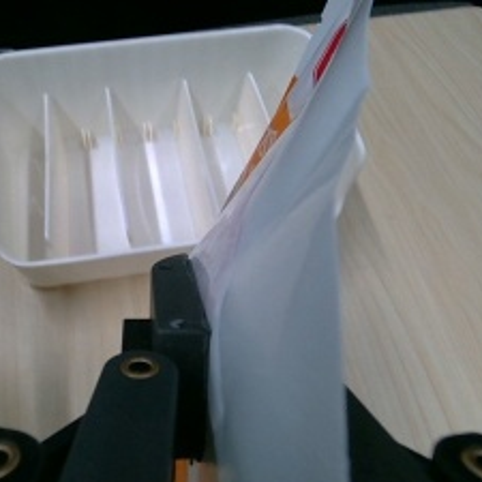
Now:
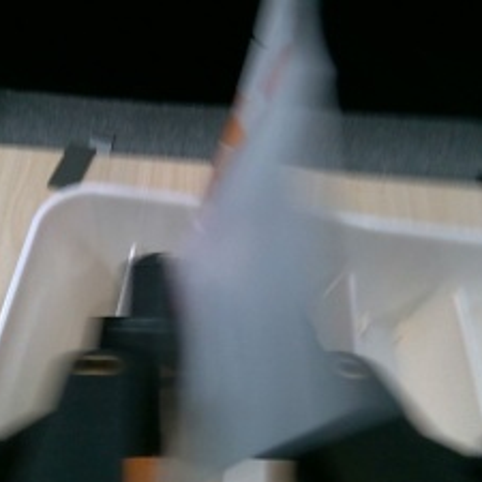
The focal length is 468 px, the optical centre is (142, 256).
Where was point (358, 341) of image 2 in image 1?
[211, 136]
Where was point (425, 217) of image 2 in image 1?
hidden
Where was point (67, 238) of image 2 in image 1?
out of view
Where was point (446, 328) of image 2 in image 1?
[251, 100]
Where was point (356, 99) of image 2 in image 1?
[224, 13]
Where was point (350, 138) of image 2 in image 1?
hidden
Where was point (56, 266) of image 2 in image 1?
out of view
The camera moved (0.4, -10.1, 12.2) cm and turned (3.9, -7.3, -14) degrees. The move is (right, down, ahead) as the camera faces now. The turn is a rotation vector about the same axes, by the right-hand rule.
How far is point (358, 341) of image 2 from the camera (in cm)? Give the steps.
Match in image 1: (211, 136)
Lens distortion: small
With the camera's turn undone = (211, 136) rotated by (-3.9, 7.3, 14) degrees = (295, 194)
Shift in y = 194 - 341 = -147 px
Pixels from centre = 194 - 256 = -62 px
Depth = (focal length * move down - pixels from centre * move ahead) / shift = (468 * (-10.1) - (-62) * 12.2) / (-147) = (-4726.8 - (-756.4)) / (-147) = -3970.4 / (-147) = 27.0 cm
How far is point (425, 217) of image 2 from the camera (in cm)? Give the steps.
Match in image 1: hidden, so can't triangulate
Depth by eye: about 31.0 cm
